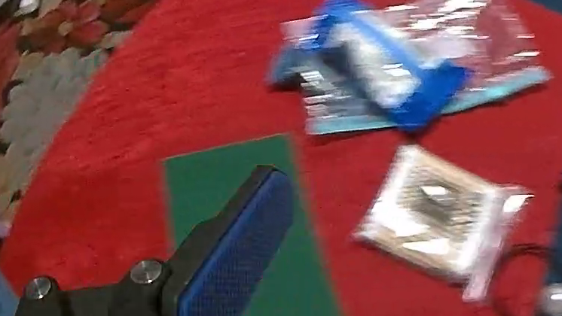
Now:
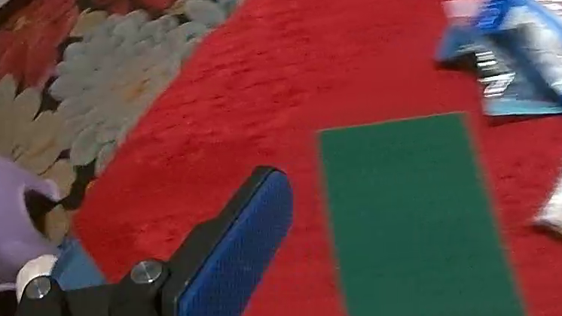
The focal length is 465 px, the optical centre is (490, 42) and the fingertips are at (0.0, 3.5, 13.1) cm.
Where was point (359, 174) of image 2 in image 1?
[197, 198]
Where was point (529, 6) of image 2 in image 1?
[355, 21]
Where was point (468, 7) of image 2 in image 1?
[301, 27]
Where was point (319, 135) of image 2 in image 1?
[165, 163]
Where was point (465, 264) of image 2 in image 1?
[284, 280]
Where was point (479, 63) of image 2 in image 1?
[303, 83]
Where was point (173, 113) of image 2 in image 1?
[60, 152]
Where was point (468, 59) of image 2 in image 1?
[296, 80]
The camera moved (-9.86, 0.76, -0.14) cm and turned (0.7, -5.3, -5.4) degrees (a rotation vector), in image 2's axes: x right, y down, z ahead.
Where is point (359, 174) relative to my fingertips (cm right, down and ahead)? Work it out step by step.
In image 1: (197, 198)
Lens distortion: too large to triangulate
Depth by eye ~ 26.1 cm
Right of the camera ~ -7.8 cm
Down from the camera ~ 7.9 cm
From the fingertips = (right, down, depth) - fingertips = (-7.8, 7.9, 26.1) - (0.0, 3.5, 13.1) = (-7.8, 4.4, 13.0) cm
Between the fingers? no
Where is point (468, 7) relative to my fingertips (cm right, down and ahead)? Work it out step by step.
In image 1: (301, 27)
Lens distortion: too large to triangulate
Depth by eye ~ 37.5 cm
Right of the camera = (x - centre x) * depth / focal length = (468 - 490) * 37.5 / 465 = -1.8 cm
Down from the camera = (y - centre y) * depth / focal length = (7 - 42) * 37.5 / 465 = -2.8 cm
From the fingertips = (right, down, depth) - fingertips = (-1.8, -2.8, 37.5) - (0.0, 3.5, 13.1) = (-1.8, -6.3, 24.4) cm
Between the fingers? no
